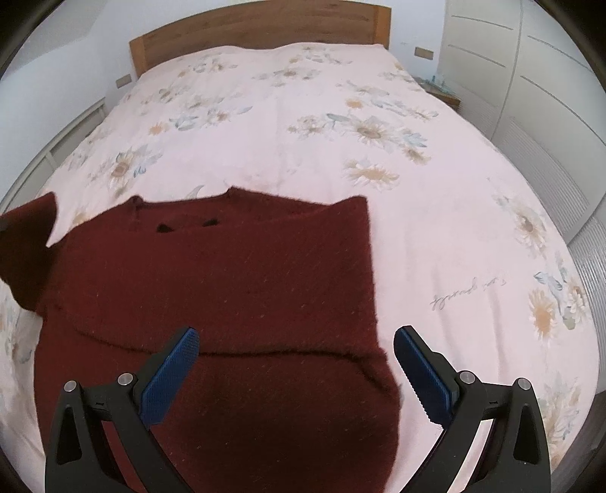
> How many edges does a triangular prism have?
A triangular prism has nine edges.
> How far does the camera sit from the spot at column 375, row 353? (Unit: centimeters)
18.2cm
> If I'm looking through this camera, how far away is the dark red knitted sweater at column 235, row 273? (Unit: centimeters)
23.3cm
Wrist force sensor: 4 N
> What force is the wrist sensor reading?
The wrist force sensor reads 4 N.
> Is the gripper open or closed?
The gripper is open.
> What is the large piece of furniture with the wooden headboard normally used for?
Sleeping and resting
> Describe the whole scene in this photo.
A dark red garment is spread out on a bed covered with a pale pink floral bedspread. The bed has a wooden headboard against a white wall, with pale panelled doors to the right. Two black gripper fingers with blue pads reach in from the bottom of the view.
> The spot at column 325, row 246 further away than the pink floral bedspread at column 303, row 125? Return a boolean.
False
